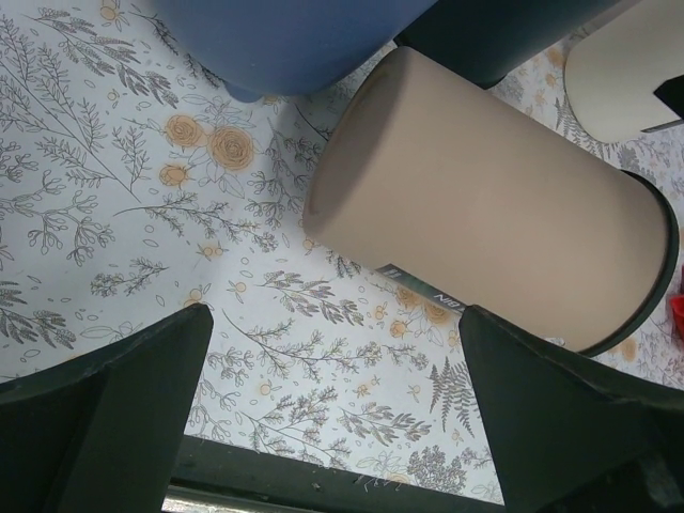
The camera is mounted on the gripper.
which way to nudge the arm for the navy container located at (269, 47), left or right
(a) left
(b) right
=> a
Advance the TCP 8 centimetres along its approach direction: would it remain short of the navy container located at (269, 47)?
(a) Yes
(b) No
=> a
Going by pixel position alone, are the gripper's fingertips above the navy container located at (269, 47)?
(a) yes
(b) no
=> b
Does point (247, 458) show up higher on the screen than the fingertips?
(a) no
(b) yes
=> a
